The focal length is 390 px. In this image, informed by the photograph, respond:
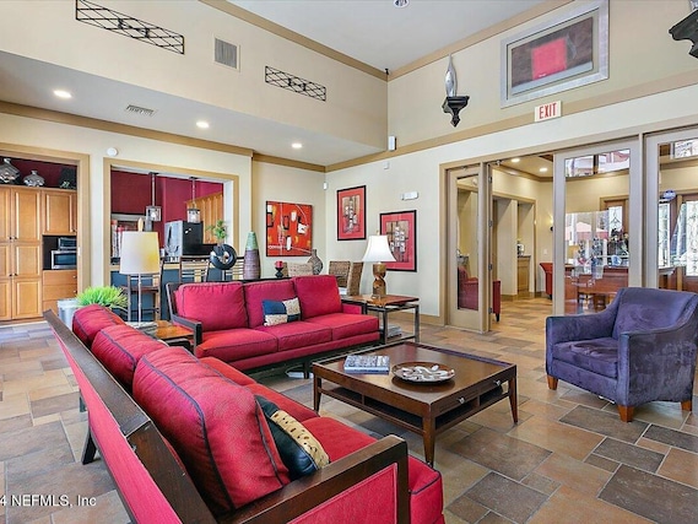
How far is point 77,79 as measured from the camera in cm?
406

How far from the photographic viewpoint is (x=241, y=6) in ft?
16.2

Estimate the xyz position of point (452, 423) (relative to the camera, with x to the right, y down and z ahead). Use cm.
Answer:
(57, 89, 217)

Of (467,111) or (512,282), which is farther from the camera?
(512,282)

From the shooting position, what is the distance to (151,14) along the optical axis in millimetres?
4277

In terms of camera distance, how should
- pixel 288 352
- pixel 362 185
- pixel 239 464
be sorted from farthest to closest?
pixel 362 185 > pixel 288 352 > pixel 239 464

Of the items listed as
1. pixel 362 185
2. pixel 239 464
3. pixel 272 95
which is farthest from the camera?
pixel 362 185

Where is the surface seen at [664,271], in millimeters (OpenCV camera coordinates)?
(3348, 104, 4155)

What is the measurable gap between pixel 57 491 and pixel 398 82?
6705 mm

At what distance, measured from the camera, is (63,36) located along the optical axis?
12.4ft

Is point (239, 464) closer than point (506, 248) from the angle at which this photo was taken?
Yes

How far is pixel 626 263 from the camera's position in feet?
14.5

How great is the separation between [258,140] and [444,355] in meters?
4.73

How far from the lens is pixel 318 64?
5.84m

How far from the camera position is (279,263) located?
4791 mm

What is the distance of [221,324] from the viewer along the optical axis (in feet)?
11.9

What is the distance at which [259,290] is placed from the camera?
156 inches

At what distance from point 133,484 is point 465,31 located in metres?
6.24

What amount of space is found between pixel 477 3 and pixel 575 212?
113 inches

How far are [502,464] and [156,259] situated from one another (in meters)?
2.79

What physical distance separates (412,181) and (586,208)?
105 inches

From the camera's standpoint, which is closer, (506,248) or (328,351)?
(328,351)

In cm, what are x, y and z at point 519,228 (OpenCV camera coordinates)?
(424, -82, 977)
